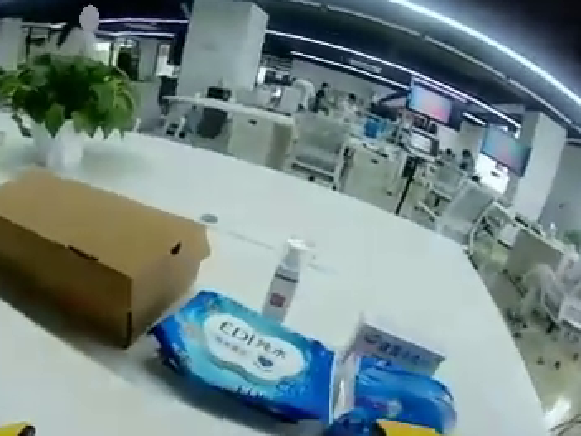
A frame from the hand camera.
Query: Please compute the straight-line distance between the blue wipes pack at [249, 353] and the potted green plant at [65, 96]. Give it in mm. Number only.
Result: 706
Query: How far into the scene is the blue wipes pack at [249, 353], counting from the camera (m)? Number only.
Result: 0.316
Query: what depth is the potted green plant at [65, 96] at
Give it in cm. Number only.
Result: 64.6
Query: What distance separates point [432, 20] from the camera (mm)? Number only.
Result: 3992
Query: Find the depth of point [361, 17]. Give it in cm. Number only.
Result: 475.4
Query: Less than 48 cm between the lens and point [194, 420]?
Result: Yes
